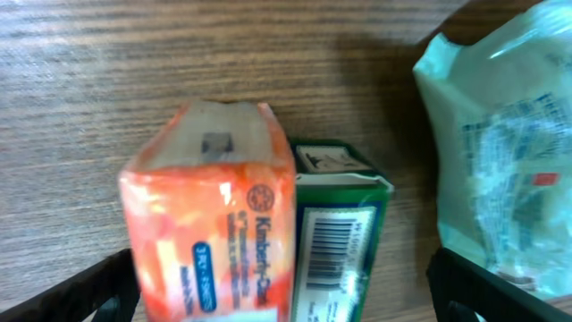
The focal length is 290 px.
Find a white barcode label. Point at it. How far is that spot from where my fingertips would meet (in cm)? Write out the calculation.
Where the fingertips would meet: at (283, 264), depth ≈ 9.5 cm
White barcode label: at (336, 229), depth ≈ 7.0 cm
Forward = object depth - fingertip depth = 7.0 - 9.5 = -2.5 cm
Right of the fingertips ≈ 1.3 cm
Down from the fingertips ≈ -1.8 cm
Distance = √(forward² + right² + down²) = √((-2.5)² + 1.3² + (-1.8)²) = 3.3 cm
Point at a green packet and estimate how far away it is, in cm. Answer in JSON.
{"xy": [344, 190], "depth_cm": 6.7}
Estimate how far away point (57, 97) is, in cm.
7.8
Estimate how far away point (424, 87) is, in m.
0.085
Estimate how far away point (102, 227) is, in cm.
9.4
